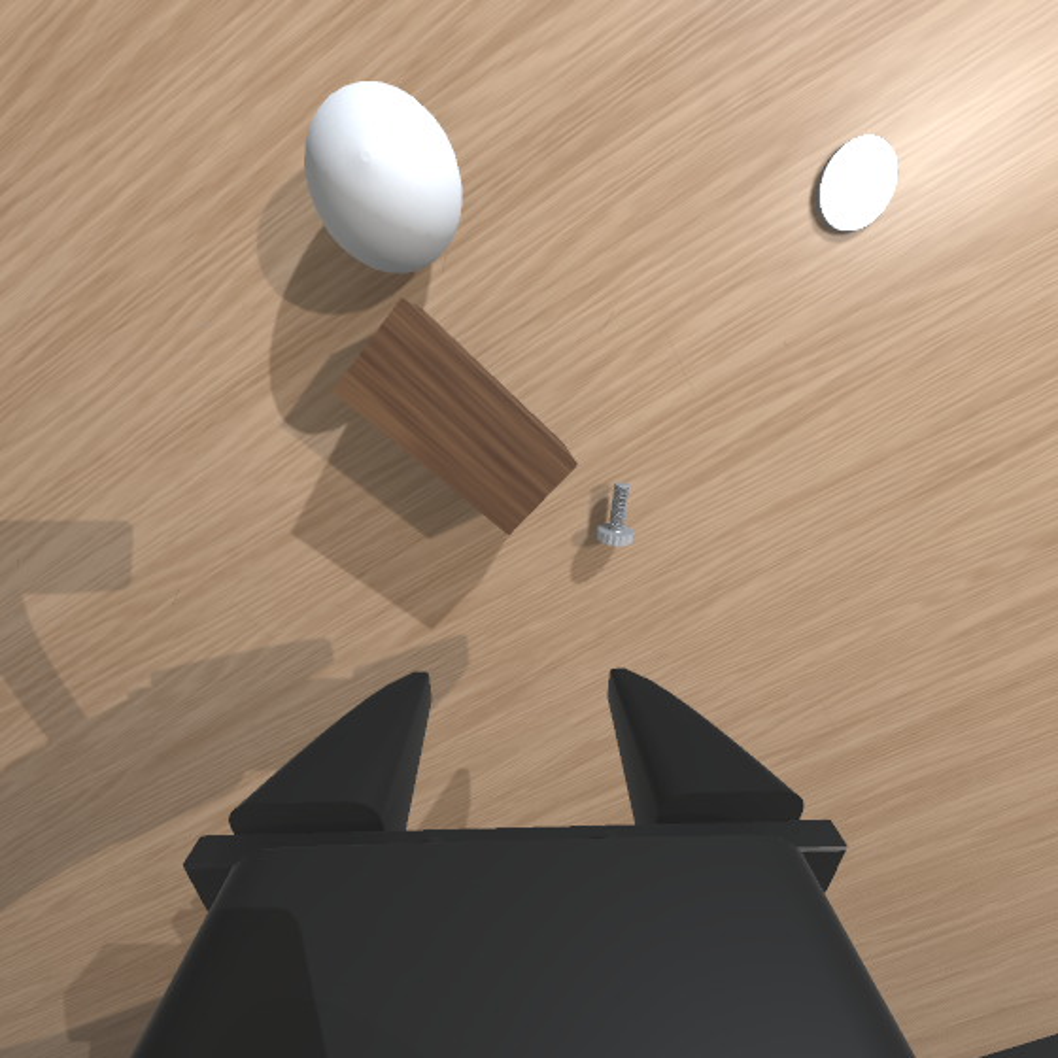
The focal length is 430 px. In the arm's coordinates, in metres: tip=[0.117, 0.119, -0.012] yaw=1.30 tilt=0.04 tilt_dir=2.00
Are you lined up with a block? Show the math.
Block: at (454, 418)
Going straight down, the gripper lands at: (515, 591)
Offset right in the image ≈ -0.017 m
Offset up in the image ≈ 0.079 m
Image right, in the arm's axes = (cos(yaw), sin(yaw)) = (cos(1.30), sin(1.30)) = (0.267, 0.964)
Image up, in the arm's axes = (-sin(yaw), cos(yaw)) = (-0.964, 0.267)
Move = offset right · image right + offset up · image up = -0.017 · (0.267, 0.964) + 0.079 · (-0.964, 0.267) = (-0.081, 0.005) m
Target = tip + move = (0.117, 0.119) + (-0.081, 0.005) = (0.036, 0.124) m
Distance to move = √((-0.081)² + 0.005²) = 0.081 m
Lined up (within 0.02 m)? 0.081 ≥ 0.02, so no
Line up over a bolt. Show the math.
Bolt: at (616, 529)
Going straight down, the gripper lands at: (515, 591)
Offset right in the image ≈ 0.041 m
Offset up in the image ≈ 0.032 m
Image right, in the arm's axes = (cos(yaw), sin(yaw)) = (cos(1.30), sin(1.30)) = (0.267, 0.964)
Image up, in the arm's axes = (-sin(yaw), cos(yaw)) = (-0.964, 0.267)
Move = offset right · image right + offset up · image up = 0.041 · (0.267, 0.964) + 0.032 · (-0.964, 0.267) = (-0.020, 0.048) m
Target = tip + move = (0.117, 0.119) + (-0.020, 0.048) = (0.097, 0.167) m
Distance to move = √((-0.020)² + 0.048²) = 0.052 m
Already lined up (within 0.02 m)? 0.052 ≥ 0.02, so no
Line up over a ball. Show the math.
Ball: at (382, 176)
Going straight down, the gripper lands at: (515, 591)
Offset right in the image ≈ -0.030 m
Offset up in the image ≈ 0.135 m
Image right, in the arm's axes = (cos(yaw), sin(yaw)) = (cos(1.30), sin(1.30)) = (0.267, 0.964)
Image up, in the arm's axes = (-sin(yaw), cos(yaw)) = (-0.964, 0.267)
Move = offset right · image right + offset up · image up = -0.030 · (0.267, 0.964) + 0.135 · (-0.964, 0.267) = (-0.138, 0.007) m
Target = tip + move = (0.117, 0.119) + (-0.138, 0.007) = (-0.021, 0.126) m
Distance to move = √((-0.138)² + 0.007²) = 0.138 m
Already lined up (within 0.02 m)? 0.138 ≥ 0.02, so no
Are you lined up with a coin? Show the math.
Coin: at (856, 184)
Going straight down, the gripper lands at: (515, 591)
Offset right in the image ≈ 0.112 m
Offset up in the image ≈ 0.147 m
Image right, in the arm's axes = (cos(yaw), sin(yaw)) = (cos(1.30), sin(1.30)) = (0.267, 0.964)
Image up, in the arm's axes = (-sin(yaw), cos(yaw)) = (-0.964, 0.267)
Move = offset right · image right + offset up · image up = 0.112 · (0.267, 0.964) + 0.147 · (-0.964, 0.267) = (-0.112, 0.147) m
Target = tip + move = (0.117, 0.119) + (-0.112, 0.147) = (0.005, 0.266) m
Distance to move = √((-0.112)² + 0.147²) = 0.185 m
Lined up (within 0.02 m)? 0.185 ≥ 0.02, so no
